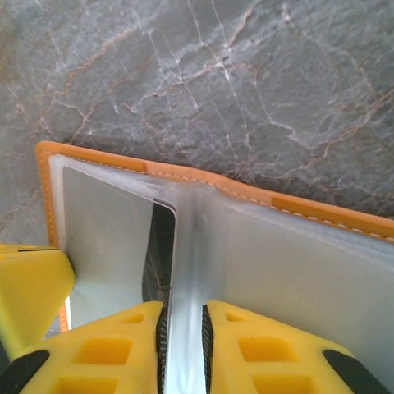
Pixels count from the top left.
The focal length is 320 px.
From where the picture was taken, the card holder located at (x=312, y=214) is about seven centimetres away.
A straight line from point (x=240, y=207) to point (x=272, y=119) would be two centimetres long.
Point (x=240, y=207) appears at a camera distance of eight centimetres.
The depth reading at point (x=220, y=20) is eight centimetres.
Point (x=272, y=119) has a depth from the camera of eight centimetres.
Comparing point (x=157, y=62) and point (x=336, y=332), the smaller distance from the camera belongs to point (x=336, y=332).
